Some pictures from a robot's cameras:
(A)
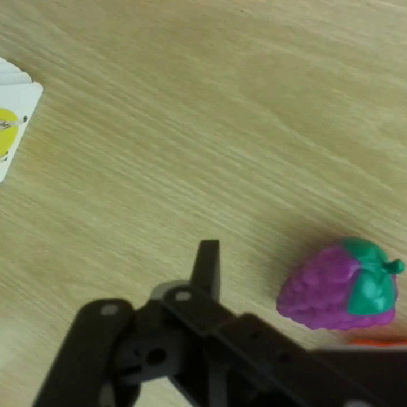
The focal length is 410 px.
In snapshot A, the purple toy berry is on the right.
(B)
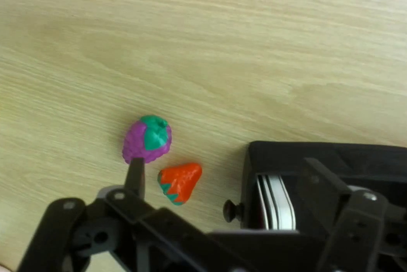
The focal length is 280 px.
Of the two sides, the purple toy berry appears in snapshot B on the left.
